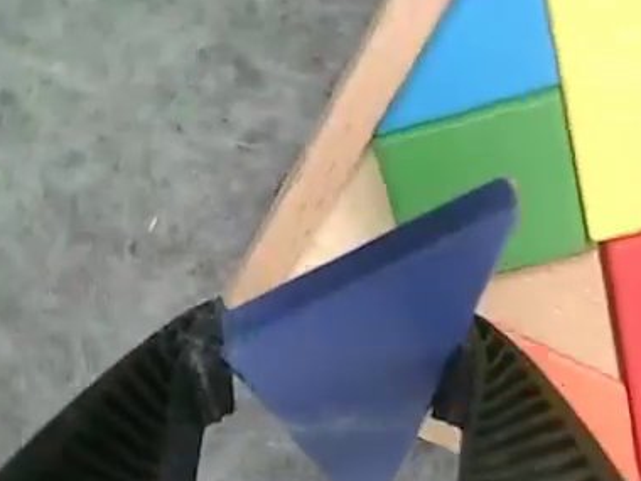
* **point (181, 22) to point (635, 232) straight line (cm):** 10
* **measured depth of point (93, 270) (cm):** 17
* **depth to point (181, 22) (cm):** 15
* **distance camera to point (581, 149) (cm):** 15
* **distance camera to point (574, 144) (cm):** 15
